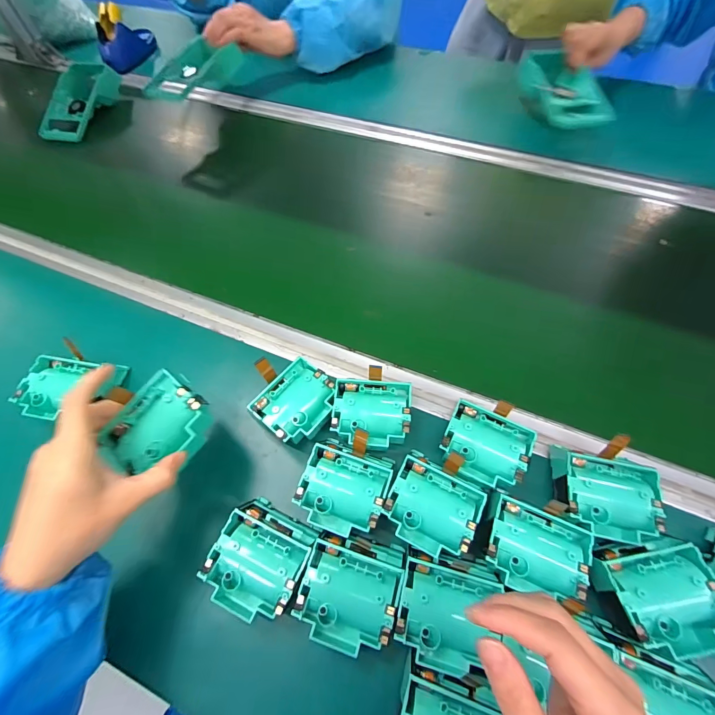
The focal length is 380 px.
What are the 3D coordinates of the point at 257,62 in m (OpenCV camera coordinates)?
(-0.184, -0.545, 0.694)

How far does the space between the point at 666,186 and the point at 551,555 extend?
613 millimetres

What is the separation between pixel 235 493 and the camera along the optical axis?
0.376 meters

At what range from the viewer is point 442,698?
10.06 inches

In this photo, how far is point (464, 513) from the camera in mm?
305

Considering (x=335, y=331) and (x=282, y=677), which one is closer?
(x=282, y=677)

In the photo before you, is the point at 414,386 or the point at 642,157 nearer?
the point at 414,386

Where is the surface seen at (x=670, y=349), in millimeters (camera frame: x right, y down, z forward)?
(451, -11, 540)

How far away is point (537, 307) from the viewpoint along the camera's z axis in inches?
29.32

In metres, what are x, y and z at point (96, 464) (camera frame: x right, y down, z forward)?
(-0.174, 0.072, 0.251)

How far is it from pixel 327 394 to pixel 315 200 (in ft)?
1.881

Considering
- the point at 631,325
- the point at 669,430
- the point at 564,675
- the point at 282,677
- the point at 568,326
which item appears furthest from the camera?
the point at 568,326

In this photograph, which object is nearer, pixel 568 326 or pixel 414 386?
pixel 414 386

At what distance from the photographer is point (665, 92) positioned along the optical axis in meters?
0.759

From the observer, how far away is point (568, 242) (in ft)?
2.292

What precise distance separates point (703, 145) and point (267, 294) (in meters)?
0.934

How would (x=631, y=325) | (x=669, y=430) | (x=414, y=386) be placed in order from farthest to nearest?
1. (x=631, y=325)
2. (x=669, y=430)
3. (x=414, y=386)

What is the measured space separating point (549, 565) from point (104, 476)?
1.078 ft

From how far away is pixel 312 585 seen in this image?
290 millimetres

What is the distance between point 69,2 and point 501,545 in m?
1.296

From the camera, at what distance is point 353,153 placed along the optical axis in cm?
77.7

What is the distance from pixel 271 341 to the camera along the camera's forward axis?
44.6cm

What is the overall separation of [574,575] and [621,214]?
0.606 metres
